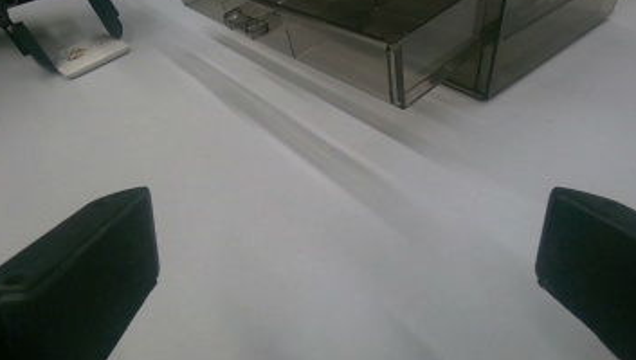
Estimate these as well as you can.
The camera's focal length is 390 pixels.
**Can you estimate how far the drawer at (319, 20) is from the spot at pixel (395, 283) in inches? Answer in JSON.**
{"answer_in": 4.6}

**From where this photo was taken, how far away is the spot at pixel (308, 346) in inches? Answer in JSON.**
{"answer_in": 5.3}

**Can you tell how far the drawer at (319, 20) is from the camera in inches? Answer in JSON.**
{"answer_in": 6.9}

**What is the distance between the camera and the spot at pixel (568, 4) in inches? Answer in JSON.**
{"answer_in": 8.7}

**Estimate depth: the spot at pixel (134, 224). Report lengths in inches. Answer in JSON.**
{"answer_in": 3.0}

